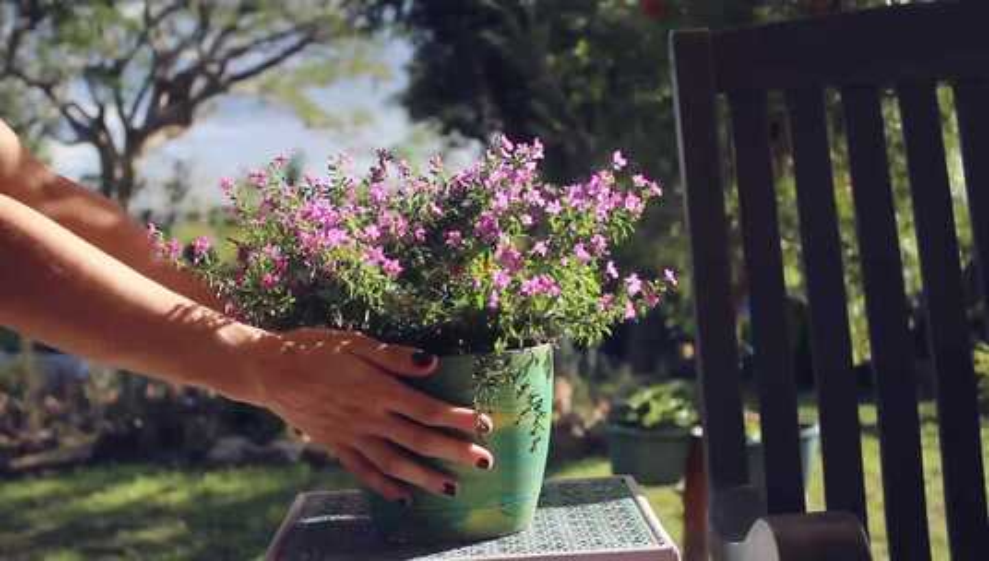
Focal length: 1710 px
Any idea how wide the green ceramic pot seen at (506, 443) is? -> Roughly 0.16 metres.
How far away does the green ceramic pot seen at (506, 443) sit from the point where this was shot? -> Roughly 1.26 metres.
